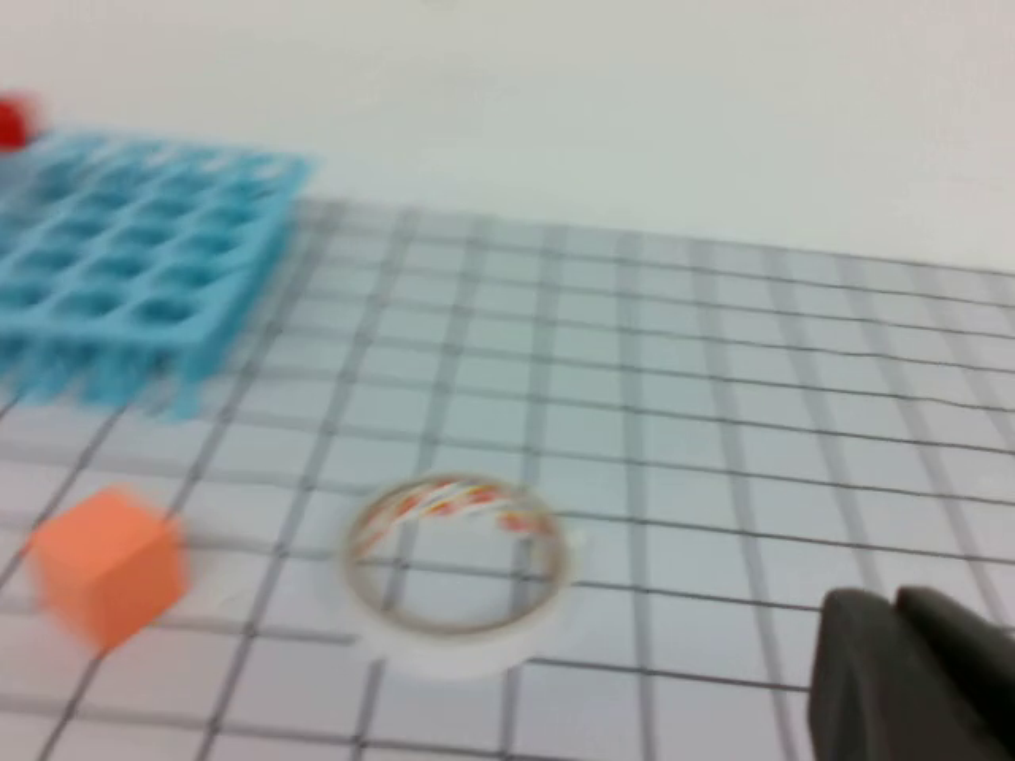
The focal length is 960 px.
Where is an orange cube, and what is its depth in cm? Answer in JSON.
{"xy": [105, 562], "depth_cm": 32.3}
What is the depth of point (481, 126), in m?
0.607
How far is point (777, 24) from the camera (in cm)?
55.8
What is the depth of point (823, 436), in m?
0.480
